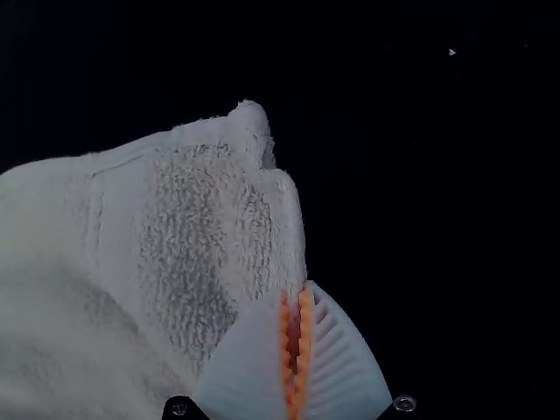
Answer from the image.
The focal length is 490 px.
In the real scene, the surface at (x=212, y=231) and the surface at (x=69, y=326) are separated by 6.9 centimetres, point to point.
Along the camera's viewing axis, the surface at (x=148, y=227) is 15.7 centimetres out.
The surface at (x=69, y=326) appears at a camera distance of 16.0 centimetres.
